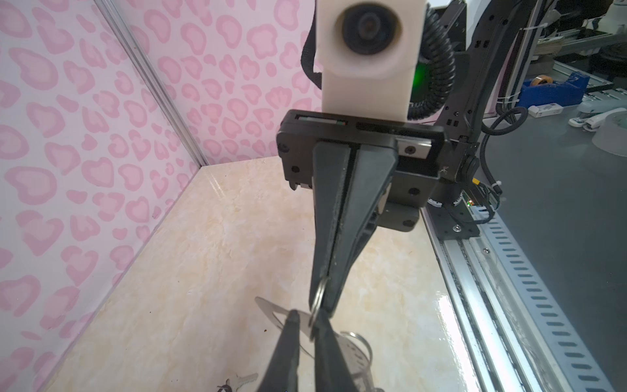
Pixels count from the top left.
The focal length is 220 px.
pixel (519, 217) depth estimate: 41 cm
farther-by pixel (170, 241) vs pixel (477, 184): 12 cm
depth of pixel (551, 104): 59 cm
